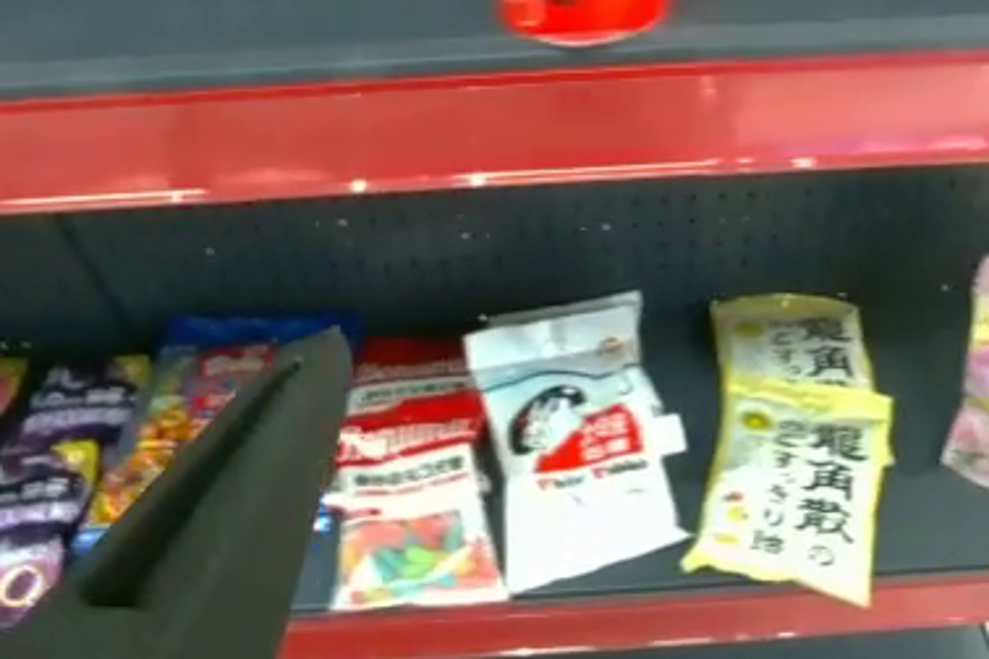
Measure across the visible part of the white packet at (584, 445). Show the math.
Physical size: about 14.2 cm
Opposite edges: (501, 460), (679, 429)
Size in pixels = sqrt((679 - 501)^2 + (460 - 429)^2) = 181 px
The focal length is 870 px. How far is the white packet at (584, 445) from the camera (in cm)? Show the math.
Distance = focal length * physical size / size in pixels = 870 * 14.2 / 181 = 68.3 cm
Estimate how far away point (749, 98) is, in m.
0.316
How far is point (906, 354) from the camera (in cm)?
76.7
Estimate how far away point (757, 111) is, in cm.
31.8
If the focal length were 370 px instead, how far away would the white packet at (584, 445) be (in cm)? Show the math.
Distance = focal length * physical size / size in pixels = 370 * 14.2 / 181 = 29.0 cm
